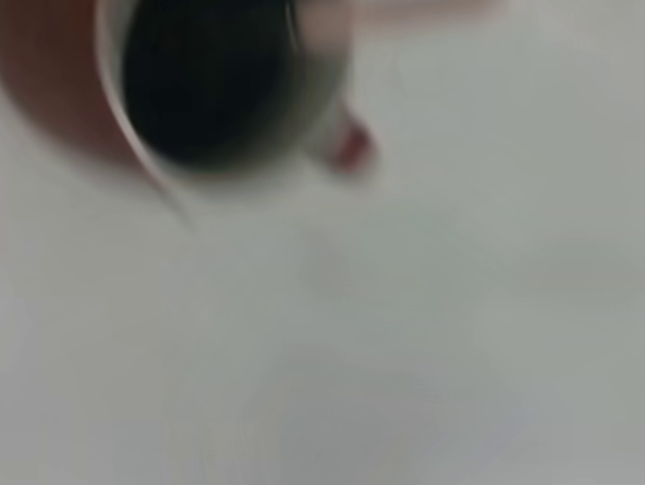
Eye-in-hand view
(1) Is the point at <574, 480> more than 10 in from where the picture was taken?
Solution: yes
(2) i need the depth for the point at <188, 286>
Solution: 44.4 cm
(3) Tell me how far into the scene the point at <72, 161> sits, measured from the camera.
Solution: 40.7 cm
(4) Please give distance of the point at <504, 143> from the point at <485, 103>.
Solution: 2.3 cm
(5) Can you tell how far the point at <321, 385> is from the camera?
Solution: 49.2 cm
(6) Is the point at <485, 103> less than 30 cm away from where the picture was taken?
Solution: no
